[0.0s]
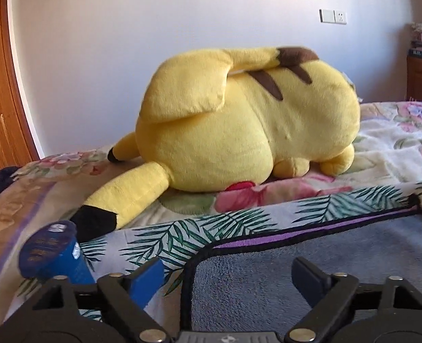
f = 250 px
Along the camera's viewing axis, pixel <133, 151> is 50cm out.
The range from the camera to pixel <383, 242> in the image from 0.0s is 20cm.
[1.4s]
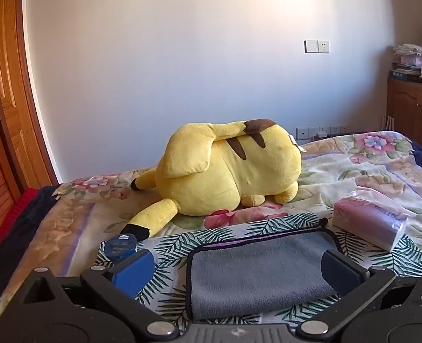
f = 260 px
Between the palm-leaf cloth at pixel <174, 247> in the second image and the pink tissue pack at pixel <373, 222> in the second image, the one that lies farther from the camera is the palm-leaf cloth.
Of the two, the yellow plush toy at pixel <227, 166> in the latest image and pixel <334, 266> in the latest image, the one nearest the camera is pixel <334, 266> in the latest image.
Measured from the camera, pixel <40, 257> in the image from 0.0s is 18cm away.
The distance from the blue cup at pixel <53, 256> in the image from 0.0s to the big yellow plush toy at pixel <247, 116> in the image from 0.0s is 30cm.
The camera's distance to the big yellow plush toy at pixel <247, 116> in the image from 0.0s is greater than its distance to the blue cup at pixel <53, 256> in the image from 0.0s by 19cm.
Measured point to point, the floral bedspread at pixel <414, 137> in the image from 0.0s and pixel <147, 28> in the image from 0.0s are 130cm apart.
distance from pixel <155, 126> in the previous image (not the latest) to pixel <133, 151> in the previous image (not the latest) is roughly 17cm
